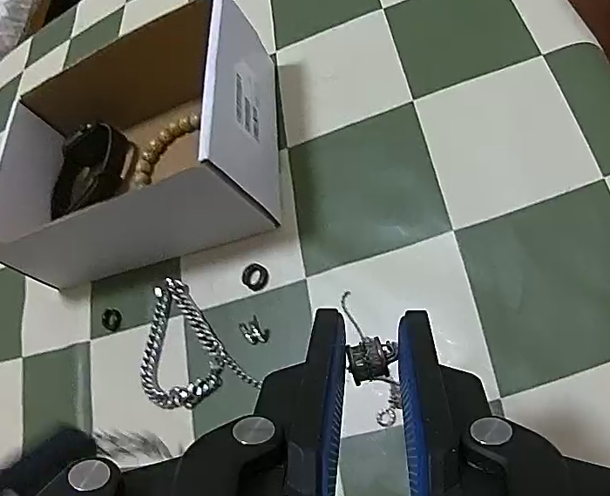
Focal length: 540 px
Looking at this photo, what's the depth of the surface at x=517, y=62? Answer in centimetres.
26.0
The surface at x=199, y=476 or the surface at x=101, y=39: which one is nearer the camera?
surface at x=199, y=476
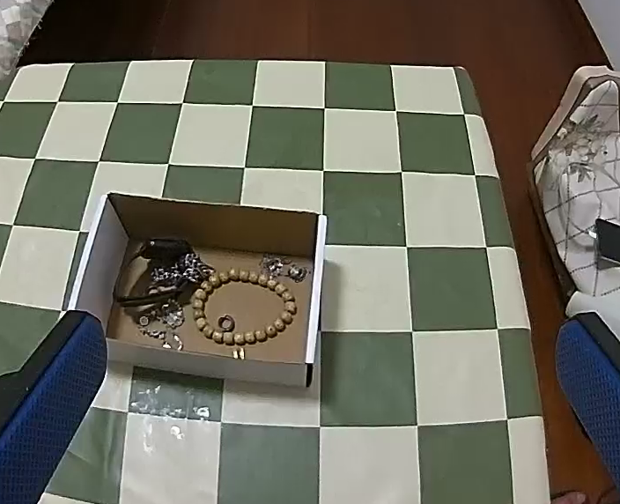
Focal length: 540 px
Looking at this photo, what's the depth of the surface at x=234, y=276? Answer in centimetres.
46.1
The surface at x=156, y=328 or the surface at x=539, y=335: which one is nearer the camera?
surface at x=156, y=328
